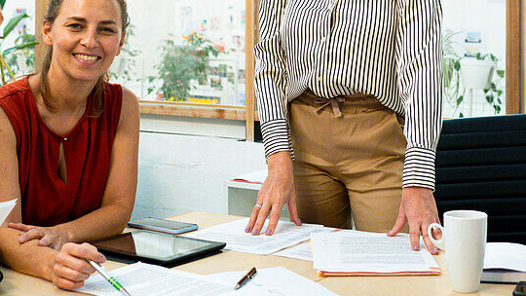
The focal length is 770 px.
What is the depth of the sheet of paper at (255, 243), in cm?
183.5
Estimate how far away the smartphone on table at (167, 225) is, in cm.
197.7
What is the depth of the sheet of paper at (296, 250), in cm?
166.5
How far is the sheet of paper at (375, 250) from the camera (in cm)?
161.7
